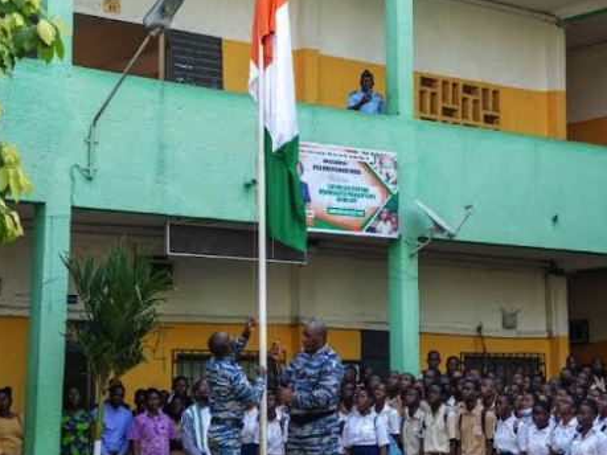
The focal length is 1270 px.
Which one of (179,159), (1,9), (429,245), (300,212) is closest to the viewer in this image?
(1,9)

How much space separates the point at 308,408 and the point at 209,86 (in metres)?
6.09

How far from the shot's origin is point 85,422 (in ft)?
39.8

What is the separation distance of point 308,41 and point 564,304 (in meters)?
5.46

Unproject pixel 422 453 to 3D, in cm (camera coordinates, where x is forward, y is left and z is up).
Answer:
(1157, -108, -205)

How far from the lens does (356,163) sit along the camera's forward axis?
13.7 meters

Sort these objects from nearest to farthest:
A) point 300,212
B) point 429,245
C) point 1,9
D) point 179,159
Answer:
point 1,9, point 300,212, point 179,159, point 429,245

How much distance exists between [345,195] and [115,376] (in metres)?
3.50

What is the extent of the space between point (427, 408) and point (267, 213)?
7.82ft

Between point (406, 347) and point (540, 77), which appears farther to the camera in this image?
point (540, 77)

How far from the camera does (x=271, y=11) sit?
9.96 meters

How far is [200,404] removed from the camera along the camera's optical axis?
10.6 m

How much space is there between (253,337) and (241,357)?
1.01 ft

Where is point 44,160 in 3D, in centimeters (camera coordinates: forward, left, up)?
(1172, 238, 61)

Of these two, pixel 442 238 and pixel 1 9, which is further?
pixel 442 238

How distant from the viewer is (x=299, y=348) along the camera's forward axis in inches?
596

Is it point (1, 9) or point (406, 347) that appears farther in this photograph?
point (406, 347)

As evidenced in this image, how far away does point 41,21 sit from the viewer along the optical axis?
727 cm

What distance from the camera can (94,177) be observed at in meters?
12.0

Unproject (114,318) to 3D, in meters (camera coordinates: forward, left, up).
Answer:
(10.93, 1.62, -0.77)

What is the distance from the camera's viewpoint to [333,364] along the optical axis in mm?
9320

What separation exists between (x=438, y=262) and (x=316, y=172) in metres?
3.82

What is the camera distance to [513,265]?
1745 centimetres
